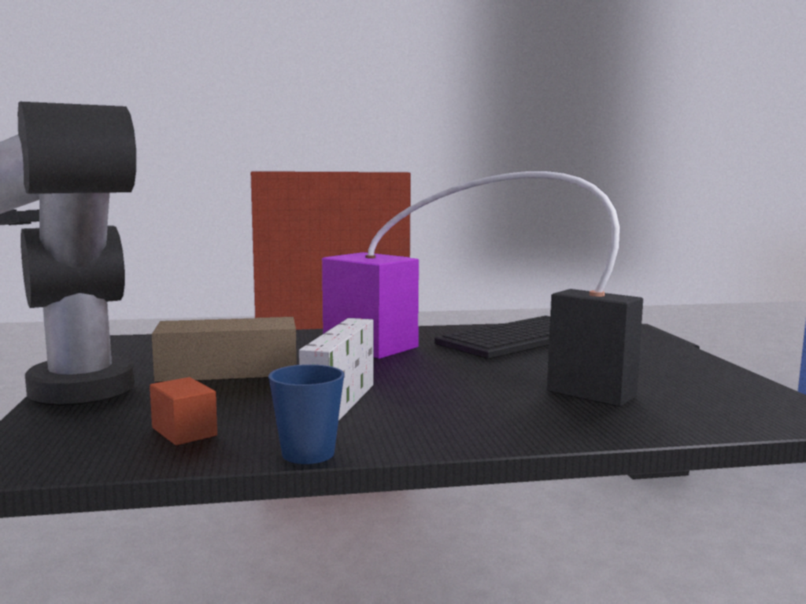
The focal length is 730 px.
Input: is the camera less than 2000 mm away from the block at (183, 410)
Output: Yes
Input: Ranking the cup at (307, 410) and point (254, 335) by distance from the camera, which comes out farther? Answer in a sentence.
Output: Of the pair the cup at (307, 410) and point (254, 335), the one farther out is point (254, 335).
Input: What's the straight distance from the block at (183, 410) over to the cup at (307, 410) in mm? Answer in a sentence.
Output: distance from the block at (183, 410) to the cup at (307, 410) is roughly 159 mm
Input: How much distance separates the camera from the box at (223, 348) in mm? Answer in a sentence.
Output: The distance from the camera to the box at (223, 348) is 1057 mm.
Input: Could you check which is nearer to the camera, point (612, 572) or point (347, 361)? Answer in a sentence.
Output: Measured from the camera, the closer of point (612, 572) and point (347, 361) is point (347, 361).
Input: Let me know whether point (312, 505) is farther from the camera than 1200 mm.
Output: Yes
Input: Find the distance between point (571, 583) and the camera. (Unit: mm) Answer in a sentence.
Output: In this image, the depth of point (571, 583) is roughly 1978 mm.
